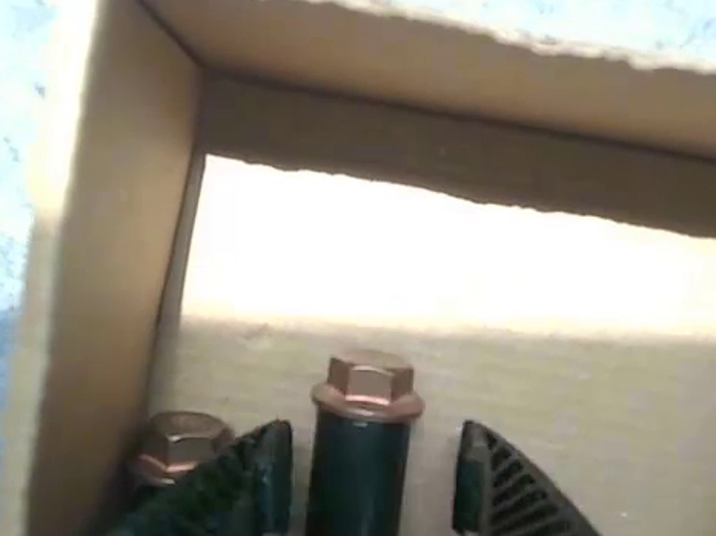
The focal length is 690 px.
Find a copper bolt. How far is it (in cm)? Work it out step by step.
Pixel: (177, 441)
Endpoints: (131, 470), (215, 416)
Apparent size = sqrt((215 - 131)**2 + (470 - 416)**2) = 100 px
Actual size ~ 1.8 cm
Distance from the camera = focal length * actual size / apparent size = 690 * 1.8 / 100 = 12.4 cm
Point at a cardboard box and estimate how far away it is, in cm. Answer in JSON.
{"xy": [629, 323], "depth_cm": 14.2}
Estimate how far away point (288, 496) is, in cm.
12.0
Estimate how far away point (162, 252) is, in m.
0.126
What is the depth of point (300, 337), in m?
0.140
